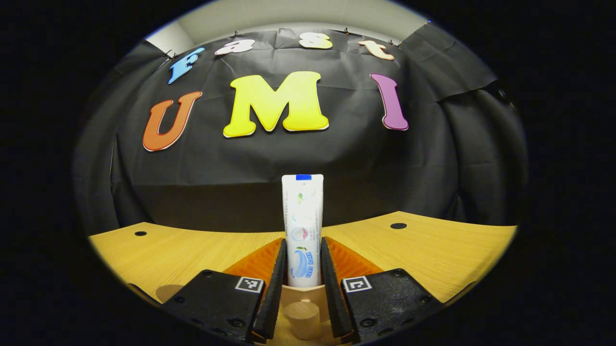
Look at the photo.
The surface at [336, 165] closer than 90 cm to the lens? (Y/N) Y
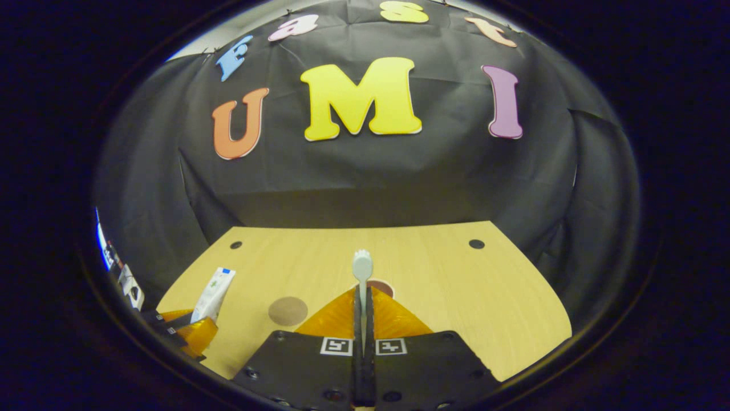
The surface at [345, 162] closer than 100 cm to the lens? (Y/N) Y
